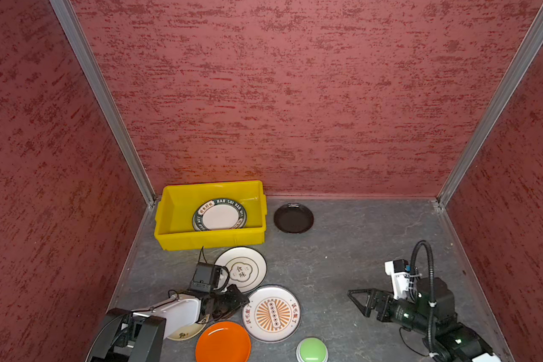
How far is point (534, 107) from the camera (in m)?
0.843
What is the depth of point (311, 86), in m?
0.926
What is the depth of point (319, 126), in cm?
102.5
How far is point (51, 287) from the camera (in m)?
0.740
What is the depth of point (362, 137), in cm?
106.3
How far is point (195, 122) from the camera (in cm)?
102.1
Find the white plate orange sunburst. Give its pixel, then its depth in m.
(269, 313), 0.925 m
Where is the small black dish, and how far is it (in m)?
(292, 217), 1.167 m
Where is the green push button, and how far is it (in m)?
(312, 353), 0.832 m
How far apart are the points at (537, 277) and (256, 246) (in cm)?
82.6
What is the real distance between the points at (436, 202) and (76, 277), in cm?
130.8
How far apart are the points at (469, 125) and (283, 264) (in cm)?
79.2
